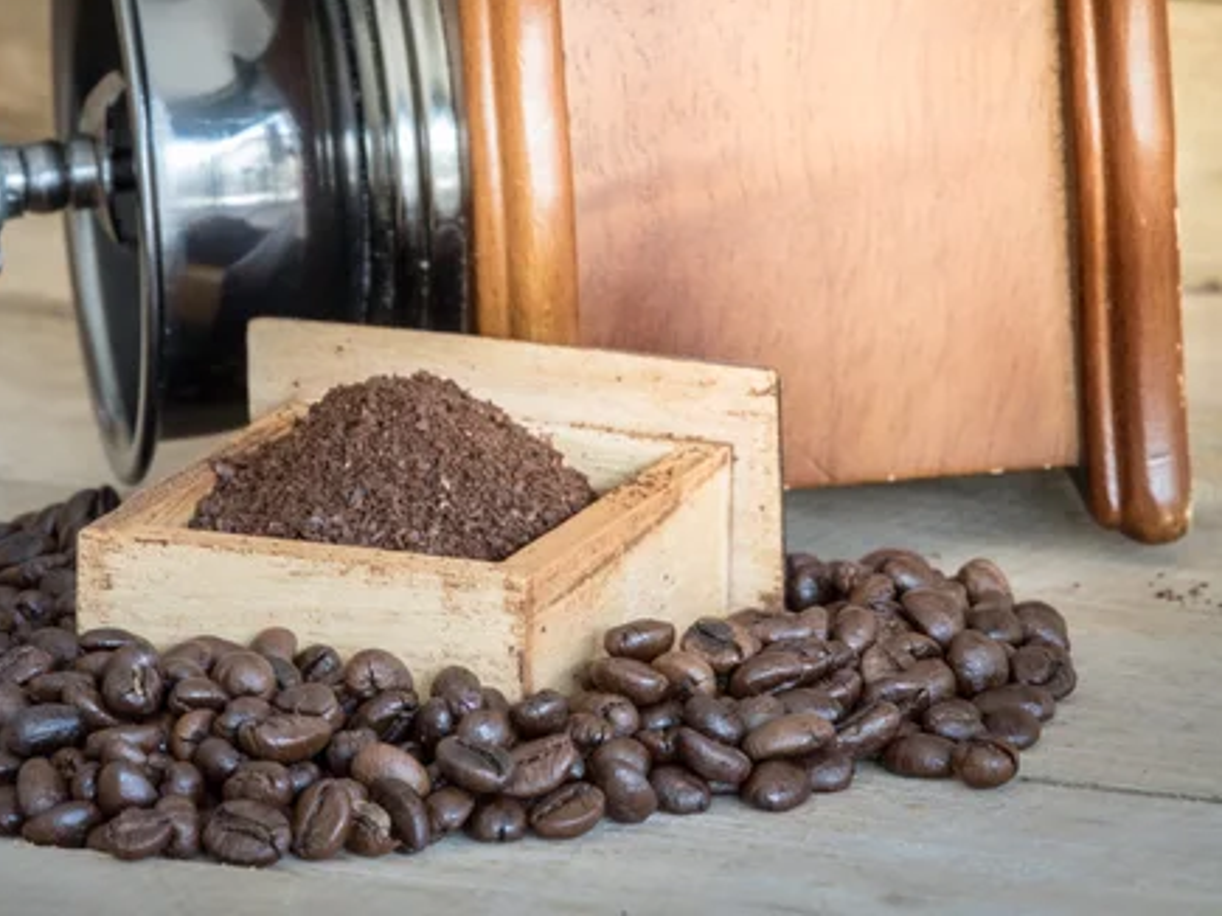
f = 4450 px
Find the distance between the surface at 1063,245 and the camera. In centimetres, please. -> Approximately 67.1 centimetres.
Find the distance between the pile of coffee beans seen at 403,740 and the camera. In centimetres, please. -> Approximately 58.1 centimetres.
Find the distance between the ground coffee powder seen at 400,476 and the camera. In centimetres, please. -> Approximately 60.2 centimetres.
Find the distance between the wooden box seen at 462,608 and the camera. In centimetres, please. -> Approximately 58.4 centimetres.
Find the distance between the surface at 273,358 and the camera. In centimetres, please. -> Approximately 65.6 centimetres.
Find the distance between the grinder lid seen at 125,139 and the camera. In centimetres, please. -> Approximately 69.0 centimetres.
